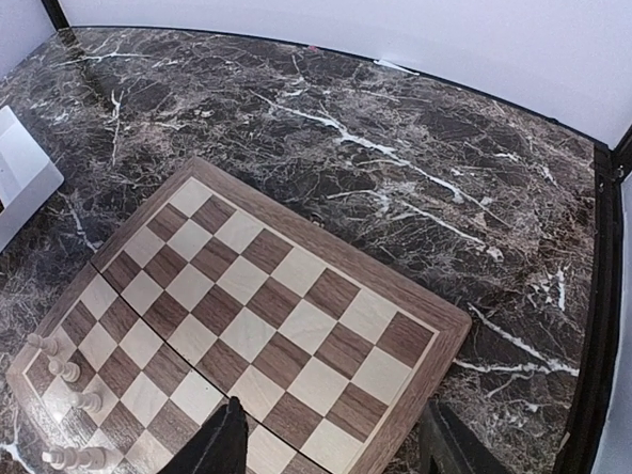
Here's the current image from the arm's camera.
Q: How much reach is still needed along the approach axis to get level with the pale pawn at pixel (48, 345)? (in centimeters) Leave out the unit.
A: 10.5
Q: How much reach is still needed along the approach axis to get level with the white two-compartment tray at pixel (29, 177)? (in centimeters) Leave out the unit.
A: 25.5
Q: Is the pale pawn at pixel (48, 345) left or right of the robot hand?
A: left
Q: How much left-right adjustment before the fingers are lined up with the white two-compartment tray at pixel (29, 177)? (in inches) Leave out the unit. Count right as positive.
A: -13.8
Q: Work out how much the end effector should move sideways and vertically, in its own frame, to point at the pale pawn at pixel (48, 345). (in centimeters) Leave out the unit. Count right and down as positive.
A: [-23.3, 9.2]
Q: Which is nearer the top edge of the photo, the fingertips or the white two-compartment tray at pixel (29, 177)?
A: the white two-compartment tray at pixel (29, 177)
